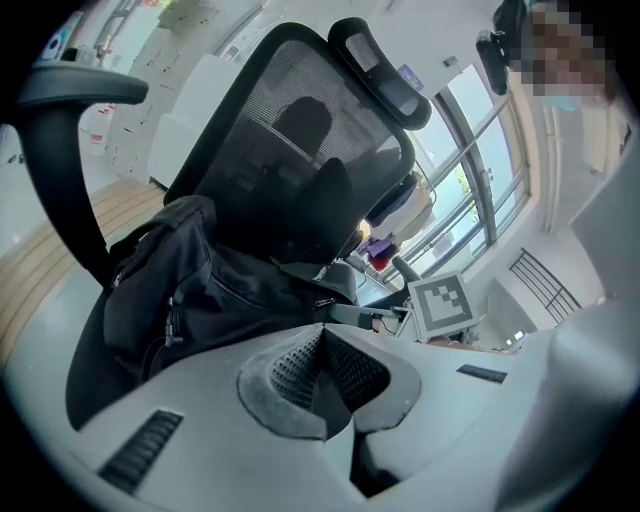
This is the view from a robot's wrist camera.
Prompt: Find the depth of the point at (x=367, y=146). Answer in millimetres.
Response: 344 mm.

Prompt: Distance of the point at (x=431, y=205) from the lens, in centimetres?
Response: 143.5 cm.

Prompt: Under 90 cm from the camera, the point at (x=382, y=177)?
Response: Yep.

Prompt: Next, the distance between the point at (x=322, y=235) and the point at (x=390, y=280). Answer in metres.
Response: 2.746 m.

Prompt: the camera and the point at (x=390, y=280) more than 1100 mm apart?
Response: Yep.

